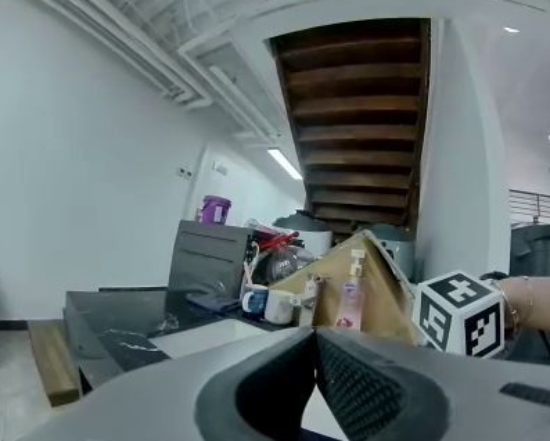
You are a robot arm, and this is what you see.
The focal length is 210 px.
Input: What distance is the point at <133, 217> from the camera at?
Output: 200.8 cm or so.
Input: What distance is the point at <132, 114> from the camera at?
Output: 185.3 cm or so.
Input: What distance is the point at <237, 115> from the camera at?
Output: 255.5 cm or so.
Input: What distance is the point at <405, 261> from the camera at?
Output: 133.3 cm or so.
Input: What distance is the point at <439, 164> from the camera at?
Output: 135.1 cm or so.
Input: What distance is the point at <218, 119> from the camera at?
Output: 279.3 cm or so.
